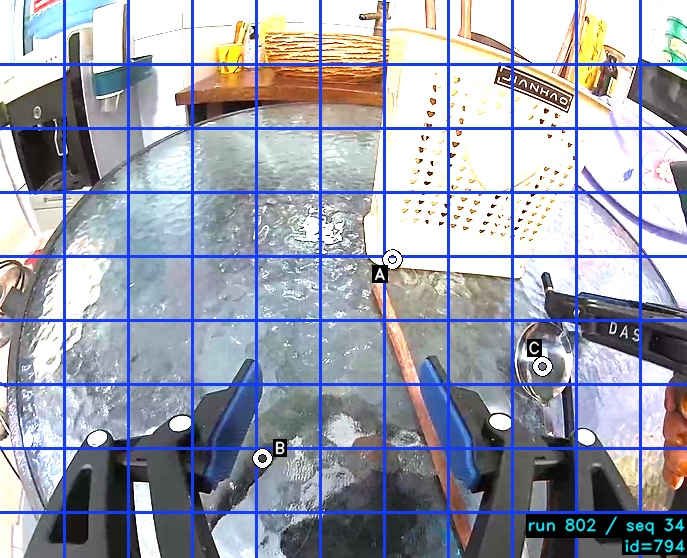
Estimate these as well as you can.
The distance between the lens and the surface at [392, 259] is 0.22 m.
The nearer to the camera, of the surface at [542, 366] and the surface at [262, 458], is the surface at [262, 458].
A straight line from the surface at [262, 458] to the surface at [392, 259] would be 0.15 m long.
